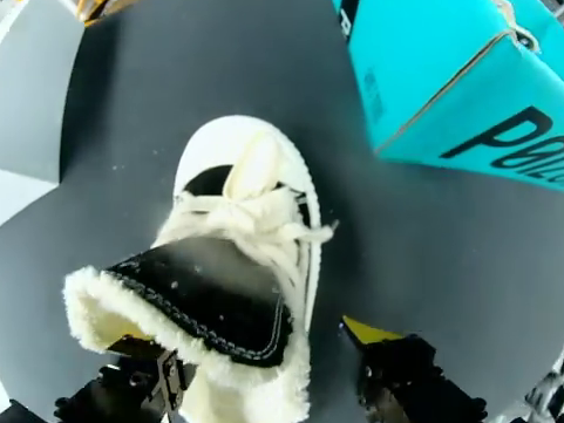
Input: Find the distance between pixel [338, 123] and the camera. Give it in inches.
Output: Close to 7.9in.
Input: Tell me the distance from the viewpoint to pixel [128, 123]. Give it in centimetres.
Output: Looks like 20.1cm.
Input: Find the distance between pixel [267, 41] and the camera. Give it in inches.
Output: 8.3in from the camera.
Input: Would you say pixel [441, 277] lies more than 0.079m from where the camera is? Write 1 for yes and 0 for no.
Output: 1
